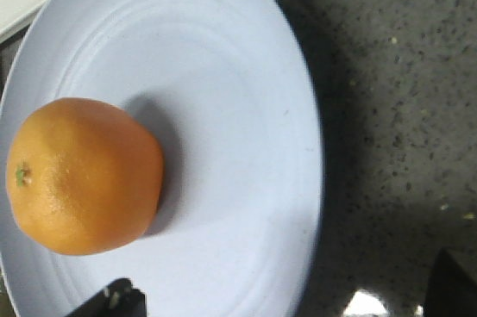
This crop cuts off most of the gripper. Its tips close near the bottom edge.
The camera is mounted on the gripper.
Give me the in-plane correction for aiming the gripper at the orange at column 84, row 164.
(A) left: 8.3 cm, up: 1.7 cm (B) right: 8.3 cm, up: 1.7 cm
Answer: (A)
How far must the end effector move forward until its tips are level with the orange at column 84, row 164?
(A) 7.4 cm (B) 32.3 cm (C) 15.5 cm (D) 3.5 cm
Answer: (A)
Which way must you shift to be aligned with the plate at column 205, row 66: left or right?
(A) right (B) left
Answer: (B)
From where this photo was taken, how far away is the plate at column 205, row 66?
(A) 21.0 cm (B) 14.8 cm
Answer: (A)
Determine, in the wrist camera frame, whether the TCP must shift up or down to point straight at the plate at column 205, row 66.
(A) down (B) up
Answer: (B)
